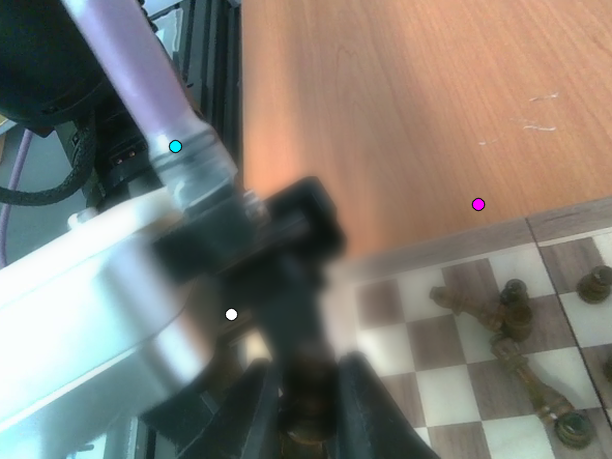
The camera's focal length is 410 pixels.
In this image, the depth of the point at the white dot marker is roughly 0.118 meters.
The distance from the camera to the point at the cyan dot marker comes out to 0.072 meters.
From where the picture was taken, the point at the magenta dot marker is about 0.303 meters away.
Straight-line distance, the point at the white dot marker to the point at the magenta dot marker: 0.242 meters.
